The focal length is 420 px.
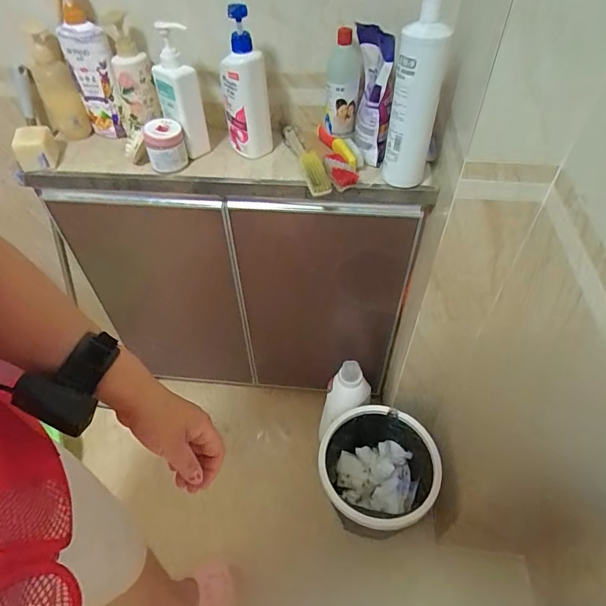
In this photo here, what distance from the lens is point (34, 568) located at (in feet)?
1.33

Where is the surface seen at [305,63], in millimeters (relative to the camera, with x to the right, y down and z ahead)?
(5, -451, 793)

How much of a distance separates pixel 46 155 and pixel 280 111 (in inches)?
18.34

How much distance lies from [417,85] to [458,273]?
1.060 ft

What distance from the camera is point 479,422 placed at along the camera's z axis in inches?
38.51

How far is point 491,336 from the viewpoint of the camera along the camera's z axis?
86.5 cm

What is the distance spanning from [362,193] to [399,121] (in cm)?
13.9

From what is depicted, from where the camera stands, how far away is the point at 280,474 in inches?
51.15

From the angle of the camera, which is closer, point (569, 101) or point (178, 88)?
point (569, 101)

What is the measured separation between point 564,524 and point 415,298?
542 mm

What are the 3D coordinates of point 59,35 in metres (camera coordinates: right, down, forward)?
(-0.455, -0.500, 0.783)

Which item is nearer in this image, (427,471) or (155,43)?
(155,43)

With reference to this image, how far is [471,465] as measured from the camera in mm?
1027

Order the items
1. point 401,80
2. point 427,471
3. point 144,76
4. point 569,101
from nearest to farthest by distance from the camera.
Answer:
point 569,101 < point 401,80 < point 144,76 < point 427,471

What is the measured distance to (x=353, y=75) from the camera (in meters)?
0.76

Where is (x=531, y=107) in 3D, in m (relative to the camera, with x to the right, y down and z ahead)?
(0.320, -0.275, 0.594)

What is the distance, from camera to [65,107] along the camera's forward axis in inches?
34.40

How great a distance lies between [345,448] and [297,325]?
0.40m

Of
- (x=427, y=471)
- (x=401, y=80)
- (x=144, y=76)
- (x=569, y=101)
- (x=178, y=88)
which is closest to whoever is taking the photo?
(x=569, y=101)

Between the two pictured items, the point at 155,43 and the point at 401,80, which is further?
the point at 155,43

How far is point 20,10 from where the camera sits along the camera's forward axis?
787 millimetres

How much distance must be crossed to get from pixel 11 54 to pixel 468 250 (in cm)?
97.4

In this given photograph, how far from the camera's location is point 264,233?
117.9cm
